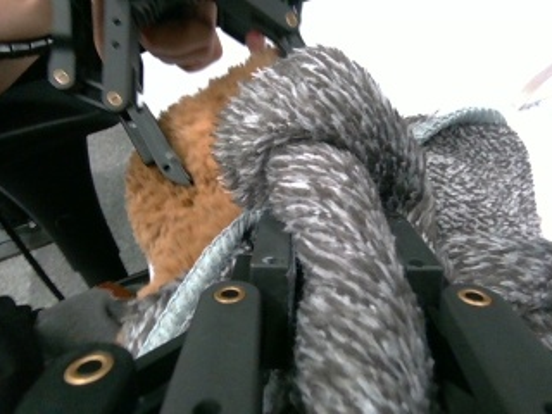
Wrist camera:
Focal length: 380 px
The picture puts the point at (321, 31) at a depth of 42.0 cm.
The distance between the lens and the point at (88, 125) is 34.8 cm.
The camera is separated from the point at (273, 150) by 9.5 cm.
